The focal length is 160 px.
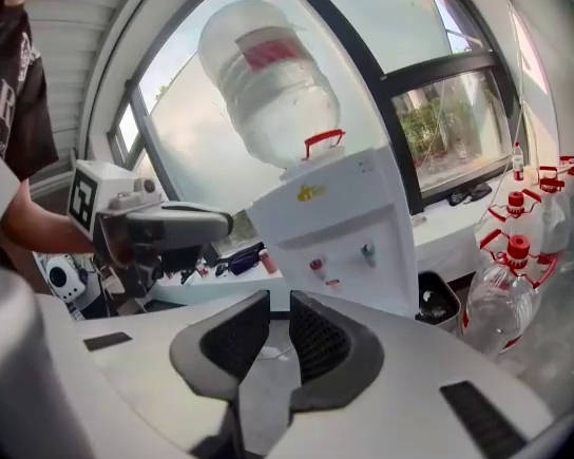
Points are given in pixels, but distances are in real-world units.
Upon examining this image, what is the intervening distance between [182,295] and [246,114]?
74.60 inches

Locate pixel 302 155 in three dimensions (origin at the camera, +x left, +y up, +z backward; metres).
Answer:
(-0.034, 0.160, -0.326)

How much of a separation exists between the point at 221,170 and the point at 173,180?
0.611 meters

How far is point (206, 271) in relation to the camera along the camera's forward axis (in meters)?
1.357

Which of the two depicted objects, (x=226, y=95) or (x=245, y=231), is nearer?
(x=226, y=95)

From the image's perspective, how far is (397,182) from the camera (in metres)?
0.240

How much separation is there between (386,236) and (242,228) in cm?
115.2

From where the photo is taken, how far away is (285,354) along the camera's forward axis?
825 mm

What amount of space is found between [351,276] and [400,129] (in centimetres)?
72.9

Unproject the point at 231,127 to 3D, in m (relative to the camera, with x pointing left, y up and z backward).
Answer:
(0.369, 0.681, -0.907)

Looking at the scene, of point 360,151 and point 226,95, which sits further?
point 226,95

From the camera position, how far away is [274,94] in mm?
248

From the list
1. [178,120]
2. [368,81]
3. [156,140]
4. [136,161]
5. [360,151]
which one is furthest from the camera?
[136,161]

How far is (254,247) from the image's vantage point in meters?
1.197

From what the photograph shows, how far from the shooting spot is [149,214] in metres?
0.120

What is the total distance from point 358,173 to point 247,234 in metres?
1.163

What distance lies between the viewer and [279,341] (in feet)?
3.011

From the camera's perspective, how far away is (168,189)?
124.4cm

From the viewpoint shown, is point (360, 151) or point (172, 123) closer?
point (360, 151)

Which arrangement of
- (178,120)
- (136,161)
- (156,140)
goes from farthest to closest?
1. (136,161)
2. (156,140)
3. (178,120)

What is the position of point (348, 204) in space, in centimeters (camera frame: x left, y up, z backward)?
(-11.1, 4.4, -27.6)

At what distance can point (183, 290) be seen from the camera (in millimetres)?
1426

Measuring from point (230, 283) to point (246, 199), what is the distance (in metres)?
0.606
